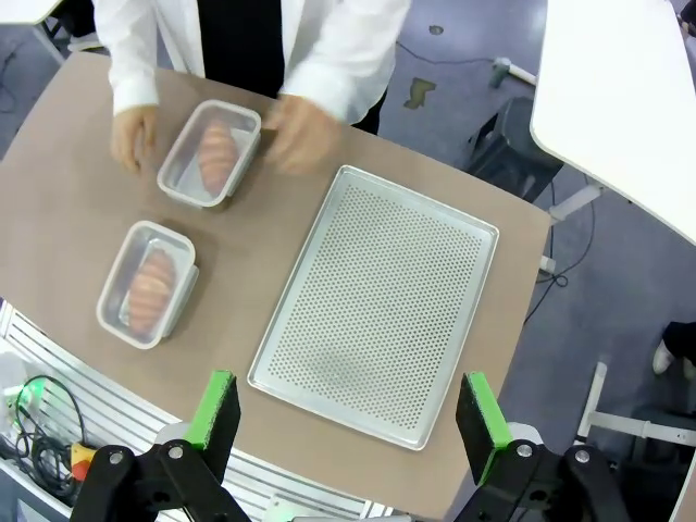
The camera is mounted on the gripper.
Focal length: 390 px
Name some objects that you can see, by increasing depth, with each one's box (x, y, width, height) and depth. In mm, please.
brown bread roll: [128, 250, 48, 86], 595 mm
clear plastic container: [97, 221, 102, 129], 611 mm
perforated metal tray: [248, 166, 250, 284], 634 mm
clear plastic container: [158, 100, 103, 108], 652 mm
brown bread roll: [198, 120, 41, 77], 674 mm
white table: [0, 302, 393, 220], 696 mm
white table: [531, 0, 165, 244], 771 mm
black plastic stool: [462, 97, 101, 105], 1271 mm

